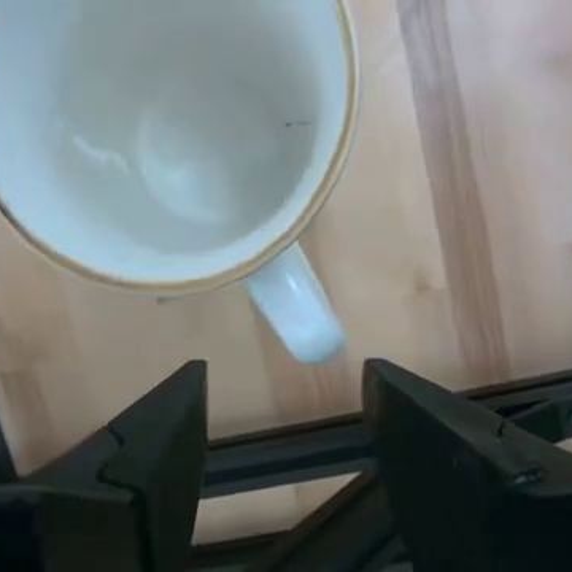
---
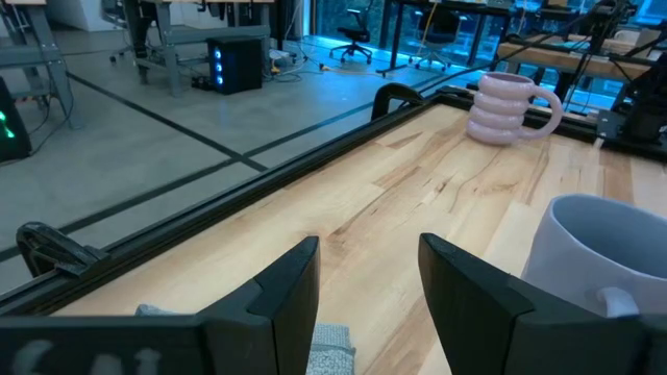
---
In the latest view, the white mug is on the right.
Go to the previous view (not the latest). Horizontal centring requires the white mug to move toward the right.
